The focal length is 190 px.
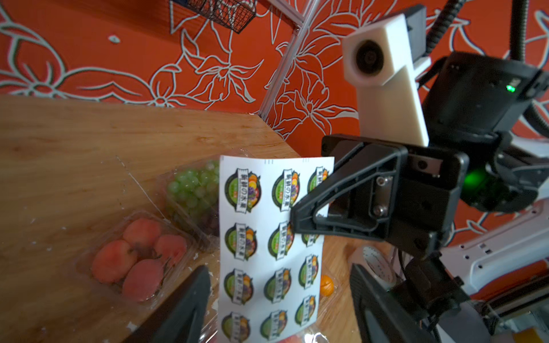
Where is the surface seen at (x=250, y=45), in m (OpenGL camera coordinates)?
(-0.097, 0.406, -0.693)

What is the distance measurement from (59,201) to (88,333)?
0.179 meters

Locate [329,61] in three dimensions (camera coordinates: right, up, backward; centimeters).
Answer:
(20.1, 38.1, -75.3)

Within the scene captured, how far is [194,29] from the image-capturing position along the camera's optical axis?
0.539 meters

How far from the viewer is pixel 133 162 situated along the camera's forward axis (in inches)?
15.00

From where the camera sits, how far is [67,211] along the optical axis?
270 mm

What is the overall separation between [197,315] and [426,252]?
16.0cm

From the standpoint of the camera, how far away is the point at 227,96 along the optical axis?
0.762 meters

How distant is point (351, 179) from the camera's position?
0.449 ft

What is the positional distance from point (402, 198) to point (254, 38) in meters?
0.717

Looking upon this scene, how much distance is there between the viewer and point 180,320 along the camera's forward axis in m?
0.069

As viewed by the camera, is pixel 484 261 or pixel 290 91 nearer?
pixel 484 261

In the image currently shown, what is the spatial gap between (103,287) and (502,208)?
0.427 metres

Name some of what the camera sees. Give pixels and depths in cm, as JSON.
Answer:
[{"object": "sticker sheet", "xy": [255, 237], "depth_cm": 11.3}]

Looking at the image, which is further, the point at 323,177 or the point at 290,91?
the point at 290,91

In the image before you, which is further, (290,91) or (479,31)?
(290,91)

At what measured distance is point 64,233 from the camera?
252 mm

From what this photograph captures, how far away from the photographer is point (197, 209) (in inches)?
12.31
